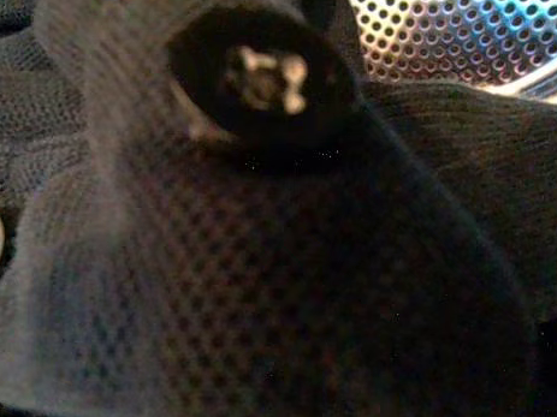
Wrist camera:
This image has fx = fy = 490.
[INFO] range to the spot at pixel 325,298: 8.1 centimetres
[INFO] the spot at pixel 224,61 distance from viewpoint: 8.1 centimetres
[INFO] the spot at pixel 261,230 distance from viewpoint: 8.0 centimetres
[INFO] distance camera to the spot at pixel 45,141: 7.5 centimetres
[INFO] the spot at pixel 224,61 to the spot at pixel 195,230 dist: 2.9 centimetres
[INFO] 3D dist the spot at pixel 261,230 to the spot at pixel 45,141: 3.8 centimetres
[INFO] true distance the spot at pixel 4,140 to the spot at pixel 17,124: 0.3 centimetres
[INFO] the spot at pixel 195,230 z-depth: 8.0 centimetres
